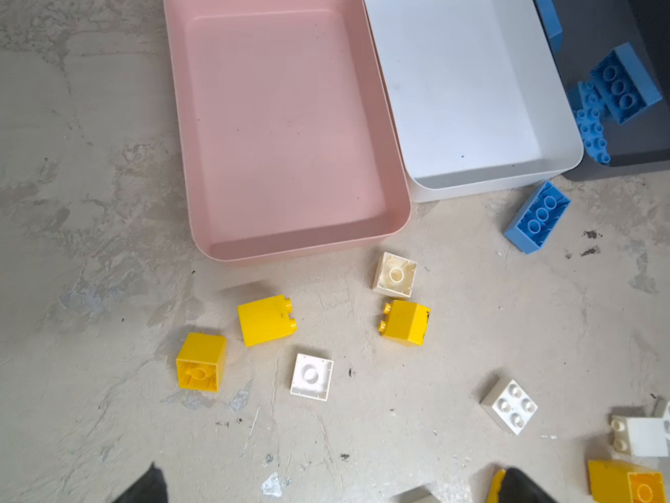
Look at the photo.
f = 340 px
[request] Across, is the yellow brick at pixel (200, 362) bigger than 0.02 metres?
[reply] yes
[request] I'd like the distance from the camera to the blue lego at pixel (540, 213). Give it in metres. No need to be exact. Just the number.
[reply] 0.34
